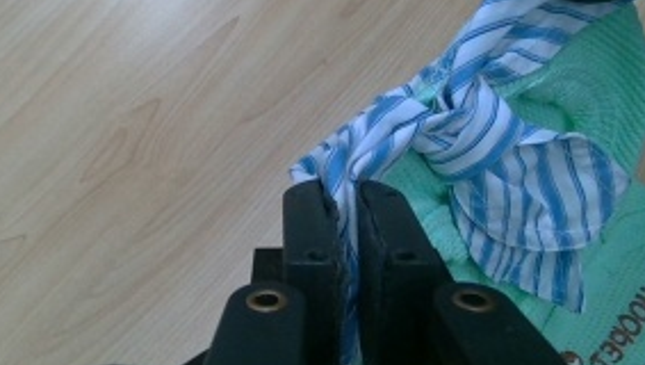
Operator: Say how much deeper the surface at (418, 169) sits than the surface at (393, 153). Give it in inches. Tell me briefly.
Robot: Looks like 1 in.
Operator: How much distance separates the camera from the surface at (265, 90) (inches)? Tell me briefly.
Robot: Estimated at 11 in.
Operator: What's the z-distance of the surface at (85, 35) from the camera (inches)? Tell me briefly.
Robot: 12 in from the camera.
Operator: what is distance of the striped cloth seen at (349, 176) to the camera
Give it in inches. Tell me briefly.
Robot: The striped cloth seen at (349, 176) sits about 4 in away.
Operator: Looking at this photo, what's the depth of the knot seen at (459, 126) (inches)? Tell me briefly.
Robot: Somewhere near 4 in.
Operator: Tell me how far into the scene the surface at (153, 39) sits, measured from the camera. Give it in inches. Tell me briefly.
Robot: Estimated at 11 in.
Operator: Measure the surface at (85, 35) to the surface at (265, 90), straight line. Give it in inches. Tell me briefly.
Robot: About 5 in apart.
Operator: Estimate depth: the surface at (162, 46). Give it in inches. Tell me briefly.
Robot: 11 in from the camera.
